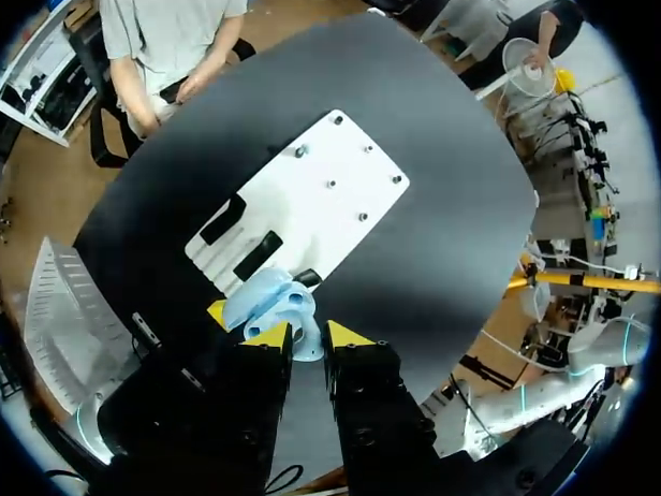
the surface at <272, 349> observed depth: 8.6 centimeters
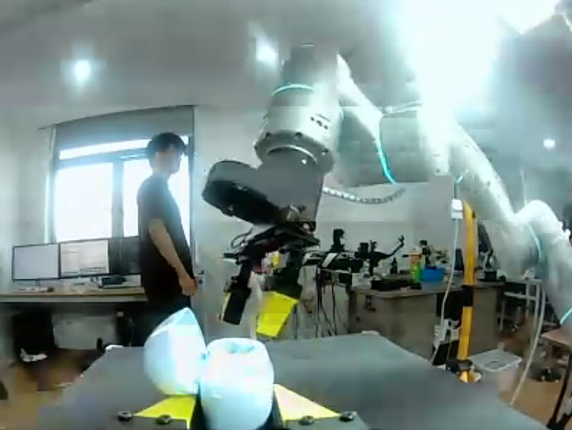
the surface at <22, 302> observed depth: 186.7 centimeters
